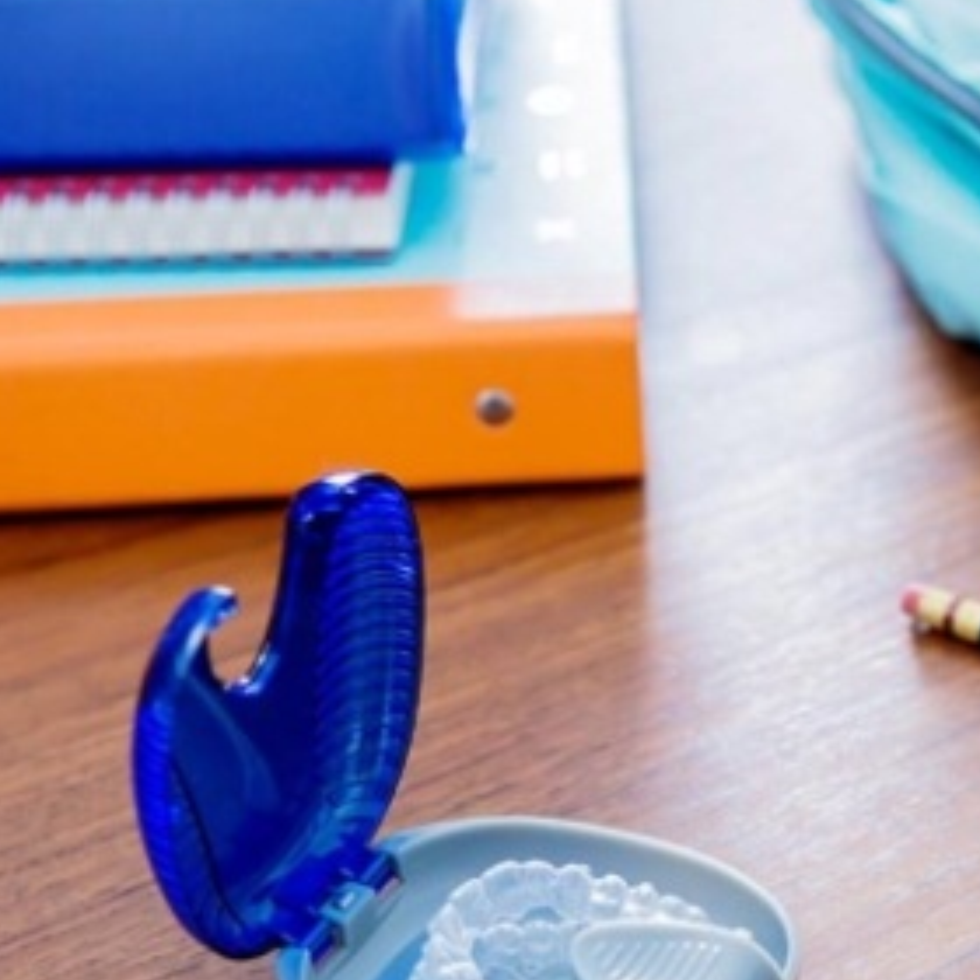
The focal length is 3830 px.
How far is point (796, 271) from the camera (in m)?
0.756
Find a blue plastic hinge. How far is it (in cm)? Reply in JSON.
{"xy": [351, 908], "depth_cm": 57.1}
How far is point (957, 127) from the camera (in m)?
0.720
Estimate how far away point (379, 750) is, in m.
0.576
